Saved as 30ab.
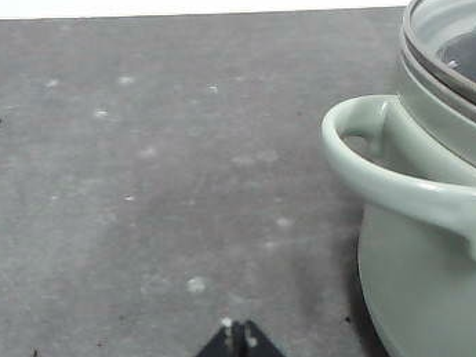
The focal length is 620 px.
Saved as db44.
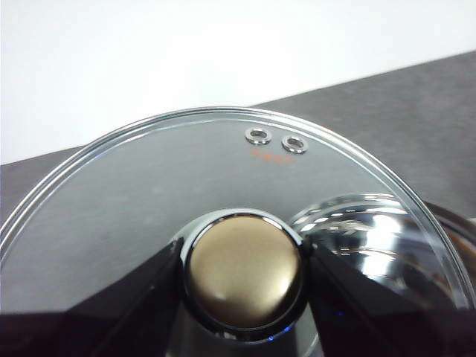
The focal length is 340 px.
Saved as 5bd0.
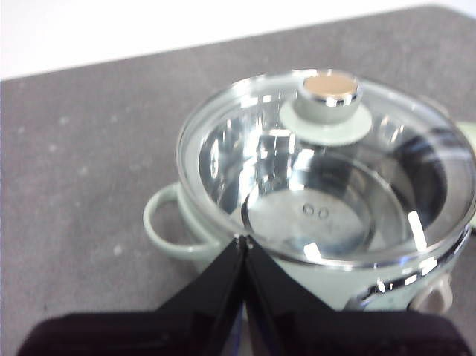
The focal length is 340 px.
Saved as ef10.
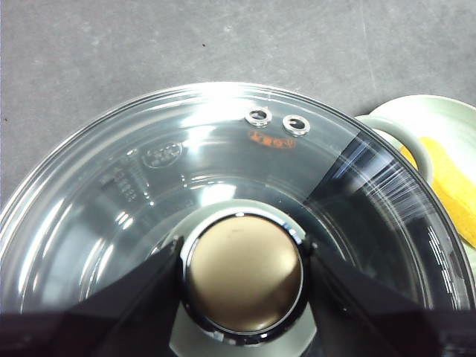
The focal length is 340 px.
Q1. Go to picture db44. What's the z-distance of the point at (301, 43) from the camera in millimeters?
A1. 720 mm

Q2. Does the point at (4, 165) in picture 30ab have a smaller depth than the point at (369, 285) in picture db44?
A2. no

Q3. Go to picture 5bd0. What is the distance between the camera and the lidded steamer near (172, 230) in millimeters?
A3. 396 mm

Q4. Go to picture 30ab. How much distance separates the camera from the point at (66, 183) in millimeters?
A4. 413 mm

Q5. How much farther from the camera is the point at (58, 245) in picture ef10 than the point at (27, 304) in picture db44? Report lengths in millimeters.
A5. 51 mm

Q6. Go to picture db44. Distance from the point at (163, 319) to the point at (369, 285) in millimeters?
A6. 60 mm

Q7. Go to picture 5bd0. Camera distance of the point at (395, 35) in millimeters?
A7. 773 mm

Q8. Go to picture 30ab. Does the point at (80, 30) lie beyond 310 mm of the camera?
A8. yes

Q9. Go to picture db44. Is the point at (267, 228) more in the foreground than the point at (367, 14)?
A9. yes

